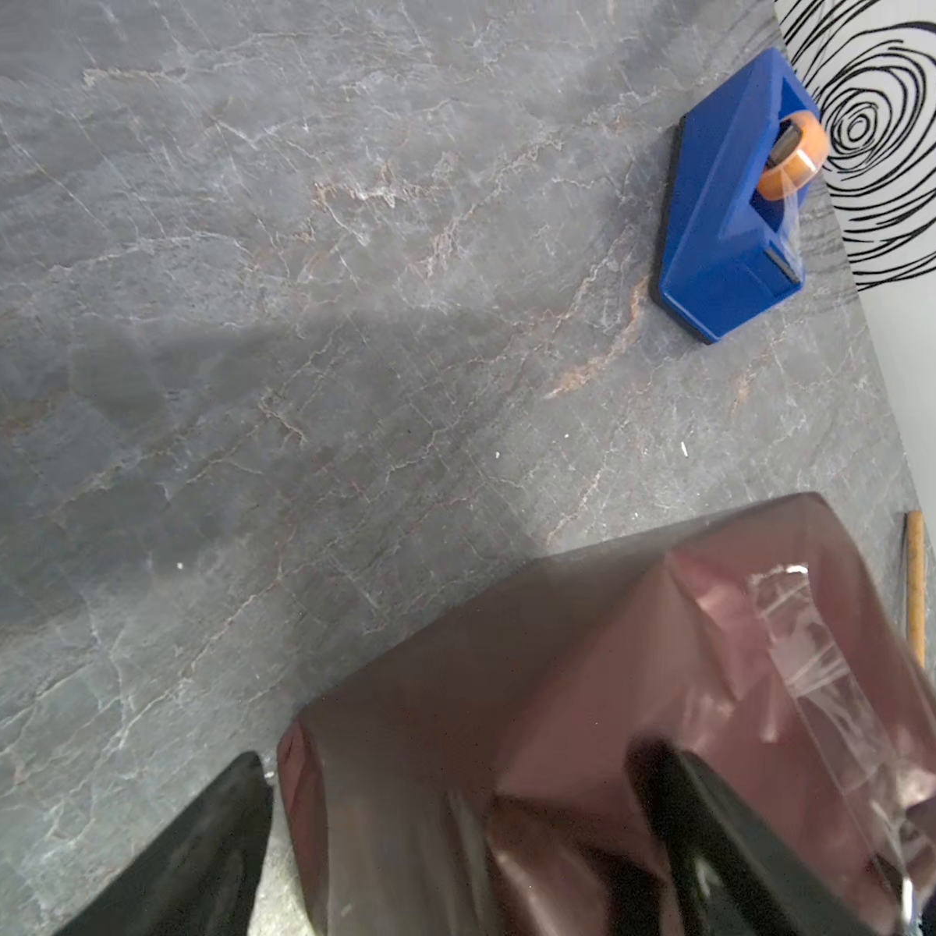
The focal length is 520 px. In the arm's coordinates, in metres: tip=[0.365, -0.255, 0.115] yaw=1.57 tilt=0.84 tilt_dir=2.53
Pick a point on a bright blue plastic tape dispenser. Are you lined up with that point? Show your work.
Bright blue plastic tape dispenser: pixel (728, 211)
Going straight down, the gripper lands at: (467, 769)
Offset right in the picture ≈ 0.218 m
Offset up in the picture ≈ 0.226 m
Picture right, in the arm's axes = (cos(yaw), sin(yaw)) = (cos(1.57), sin(1.57)) = (0.001, 1.000)
Picture up, in the arm's axes = (-sin(yaw), cos(yaw)) = (-1.000, 0.001)
Move = offset right × picture right + offset up × picture up = 0.218 × (0.001, 1.000) + 0.226 × (-1.000, 0.001) = (-0.226, 0.218) m
Target = tip + move = (0.365, -0.255) + (-0.226, 0.218) = (0.139, -0.037) m
Distance to move = √((-0.226)² + 0.218²) = 0.314 m
Lined up (within 0.02 m)? 0.314 ≥ 0.02, so no
